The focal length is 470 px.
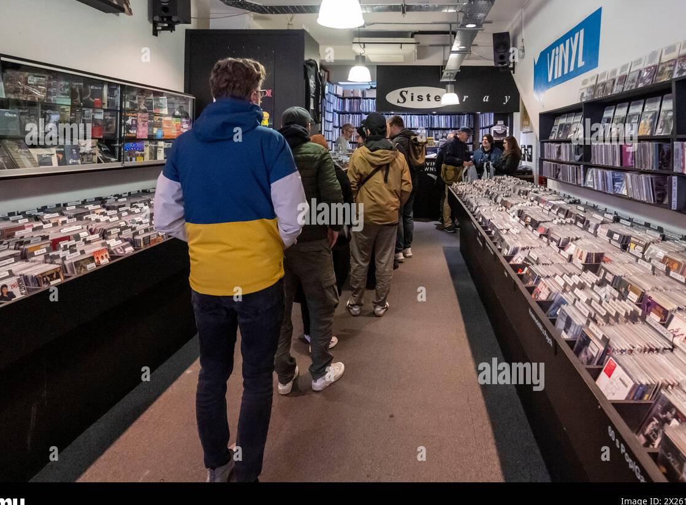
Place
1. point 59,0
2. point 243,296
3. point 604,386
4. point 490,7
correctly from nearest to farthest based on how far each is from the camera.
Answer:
point 604,386
point 243,296
point 59,0
point 490,7

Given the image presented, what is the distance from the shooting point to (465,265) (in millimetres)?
6163

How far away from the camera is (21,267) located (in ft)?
7.18

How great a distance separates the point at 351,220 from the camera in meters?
3.59

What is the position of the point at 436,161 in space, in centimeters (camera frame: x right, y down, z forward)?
(176, -171, 886)

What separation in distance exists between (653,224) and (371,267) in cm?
262

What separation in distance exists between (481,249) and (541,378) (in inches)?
88.2

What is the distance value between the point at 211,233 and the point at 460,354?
237 cm

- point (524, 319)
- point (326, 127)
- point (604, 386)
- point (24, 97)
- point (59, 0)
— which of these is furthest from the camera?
point (326, 127)

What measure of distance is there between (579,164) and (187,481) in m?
4.58

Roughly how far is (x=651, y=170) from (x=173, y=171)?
322 cm

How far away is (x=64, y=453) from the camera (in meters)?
2.29

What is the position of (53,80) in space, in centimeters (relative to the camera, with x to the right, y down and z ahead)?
(-203, -120, 323)

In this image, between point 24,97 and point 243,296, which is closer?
point 243,296

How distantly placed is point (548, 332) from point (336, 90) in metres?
10.9

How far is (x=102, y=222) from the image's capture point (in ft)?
10.6

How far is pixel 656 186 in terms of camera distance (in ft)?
11.1

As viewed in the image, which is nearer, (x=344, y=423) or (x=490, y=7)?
(x=344, y=423)

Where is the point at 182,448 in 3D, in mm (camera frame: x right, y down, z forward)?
(-805, 982, 2354)

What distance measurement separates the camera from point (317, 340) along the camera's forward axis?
2918 millimetres

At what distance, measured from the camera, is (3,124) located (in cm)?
280

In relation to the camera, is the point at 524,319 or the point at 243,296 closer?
the point at 243,296

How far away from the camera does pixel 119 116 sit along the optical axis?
4048 mm
